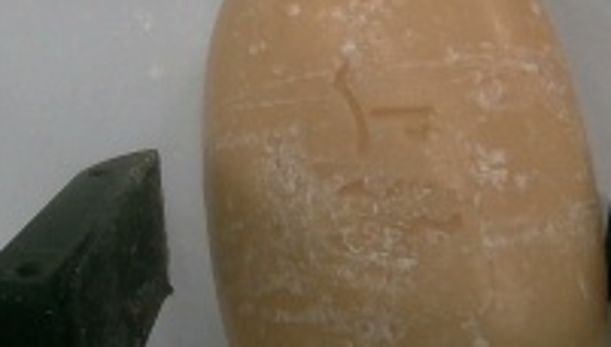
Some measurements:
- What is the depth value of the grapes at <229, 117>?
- I'd need a view that shows the grapes, and this one doesn't.
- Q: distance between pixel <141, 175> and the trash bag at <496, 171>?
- I don't see any trash bag in this image.
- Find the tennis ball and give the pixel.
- No tennis ball in view, so I can't say.
